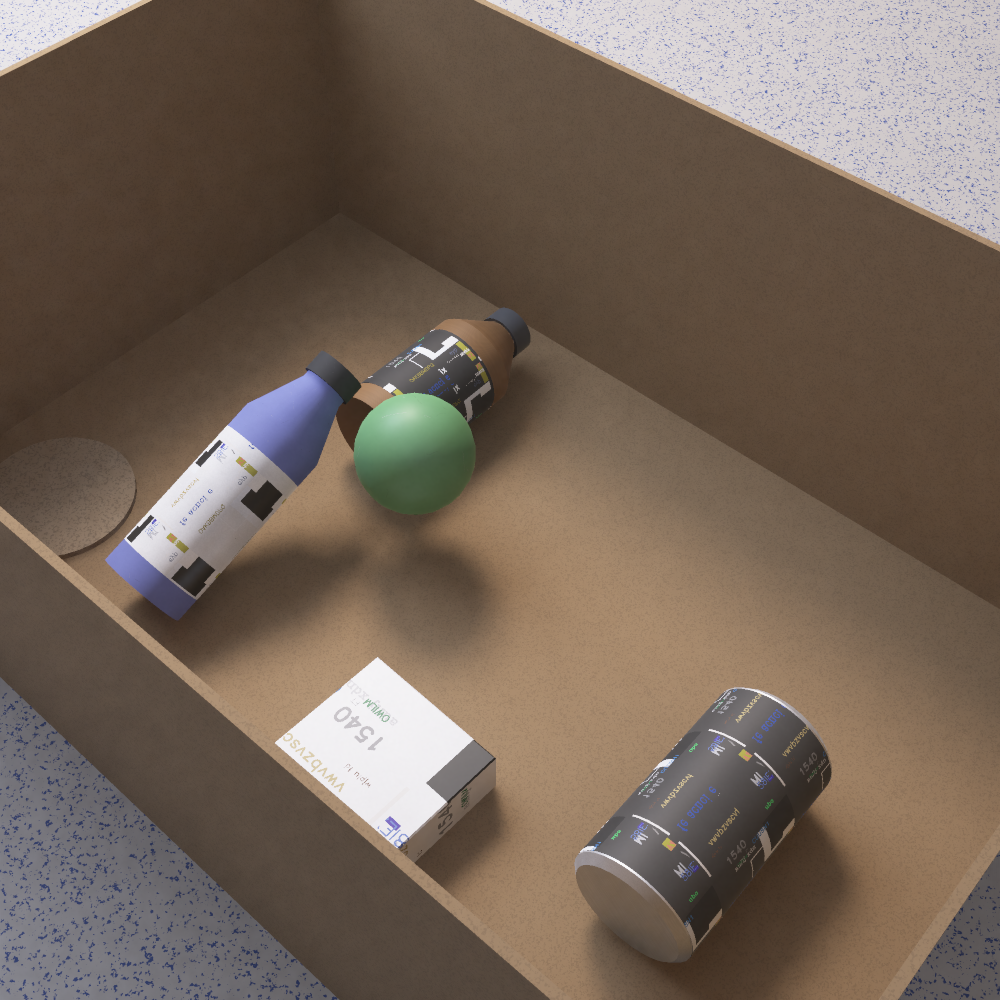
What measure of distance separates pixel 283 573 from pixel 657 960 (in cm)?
29.6

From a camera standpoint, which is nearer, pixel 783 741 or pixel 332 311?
pixel 783 741

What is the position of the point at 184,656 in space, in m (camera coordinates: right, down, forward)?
(-0.171, 0.085, 0.723)

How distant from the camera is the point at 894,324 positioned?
67.7 centimetres

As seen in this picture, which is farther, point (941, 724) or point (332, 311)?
point (332, 311)

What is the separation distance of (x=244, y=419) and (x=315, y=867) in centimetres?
29.8

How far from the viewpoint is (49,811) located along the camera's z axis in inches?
26.29

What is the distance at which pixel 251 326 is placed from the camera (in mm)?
889

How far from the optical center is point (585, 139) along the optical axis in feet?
2.46

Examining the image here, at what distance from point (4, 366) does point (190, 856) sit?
0.33m

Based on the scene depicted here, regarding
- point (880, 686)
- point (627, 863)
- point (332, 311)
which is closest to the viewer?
point (627, 863)

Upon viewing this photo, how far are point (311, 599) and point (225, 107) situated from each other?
1.035 ft

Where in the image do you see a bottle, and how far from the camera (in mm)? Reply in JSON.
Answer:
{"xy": [232, 488], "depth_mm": 708}

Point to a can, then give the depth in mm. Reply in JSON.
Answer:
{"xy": [703, 823], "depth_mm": 592}

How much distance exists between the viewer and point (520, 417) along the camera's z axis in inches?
33.00

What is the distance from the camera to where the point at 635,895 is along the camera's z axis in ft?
1.90

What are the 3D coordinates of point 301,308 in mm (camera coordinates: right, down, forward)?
(-134, -129, 901)

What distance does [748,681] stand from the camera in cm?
71.6

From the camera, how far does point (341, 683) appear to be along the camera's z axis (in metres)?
0.71
